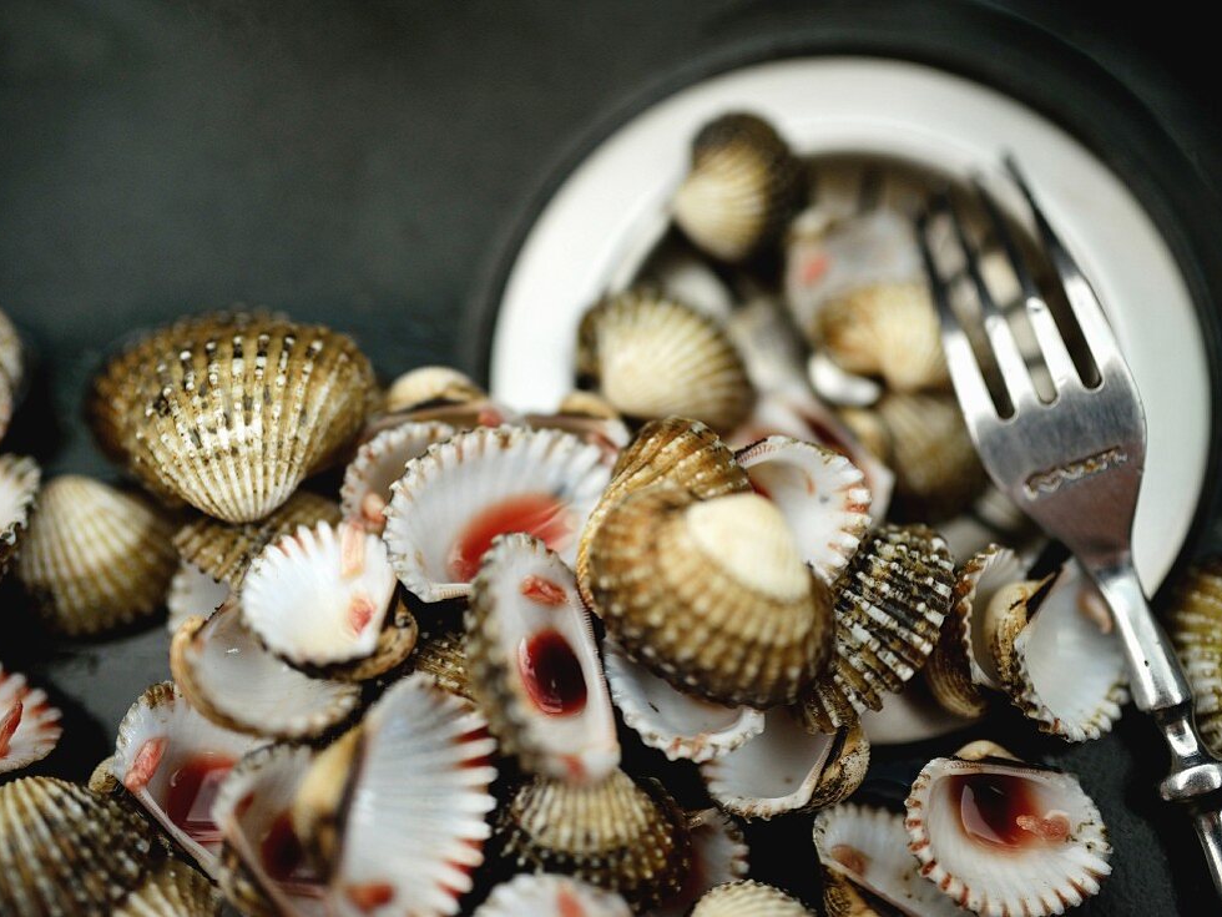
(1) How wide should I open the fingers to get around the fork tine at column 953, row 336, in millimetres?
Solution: Probably around 4 millimeters.
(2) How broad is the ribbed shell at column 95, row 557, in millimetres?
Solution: Around 25 millimeters across.
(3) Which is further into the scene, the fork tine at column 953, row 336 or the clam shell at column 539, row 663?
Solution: Looks like the fork tine.
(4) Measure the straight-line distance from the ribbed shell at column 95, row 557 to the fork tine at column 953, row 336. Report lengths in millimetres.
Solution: Close to 136 millimeters.
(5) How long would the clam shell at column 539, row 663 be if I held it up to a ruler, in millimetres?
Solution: About 32 millimeters, I think.
